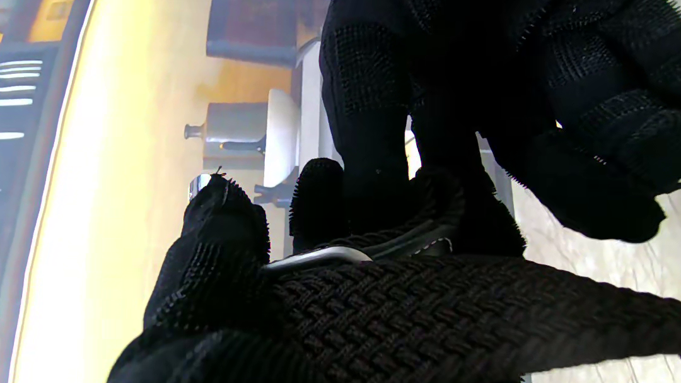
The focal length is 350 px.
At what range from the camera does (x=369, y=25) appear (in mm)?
102

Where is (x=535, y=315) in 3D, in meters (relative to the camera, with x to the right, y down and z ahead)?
(0.051, 0.033, 0.093)

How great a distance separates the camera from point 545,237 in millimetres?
387

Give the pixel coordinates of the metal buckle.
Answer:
(318, 257)

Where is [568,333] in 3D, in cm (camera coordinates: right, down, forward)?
(6.0, 3.7, 9.2)

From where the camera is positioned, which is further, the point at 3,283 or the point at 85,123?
the point at 85,123

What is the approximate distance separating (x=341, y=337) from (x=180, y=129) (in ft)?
1.566

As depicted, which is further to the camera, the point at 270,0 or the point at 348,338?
the point at 270,0

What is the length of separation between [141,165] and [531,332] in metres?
0.504

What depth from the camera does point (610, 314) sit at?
9.7cm

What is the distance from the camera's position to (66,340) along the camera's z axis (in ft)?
1.291

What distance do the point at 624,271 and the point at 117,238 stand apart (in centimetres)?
53.3

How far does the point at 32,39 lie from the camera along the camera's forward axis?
53.2 cm

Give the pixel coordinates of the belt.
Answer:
(456, 317)

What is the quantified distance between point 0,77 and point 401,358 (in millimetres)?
729

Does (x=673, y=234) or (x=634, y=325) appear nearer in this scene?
(x=634, y=325)

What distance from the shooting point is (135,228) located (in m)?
0.439

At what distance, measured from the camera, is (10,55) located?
0.523 meters

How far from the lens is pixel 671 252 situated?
22.3 cm
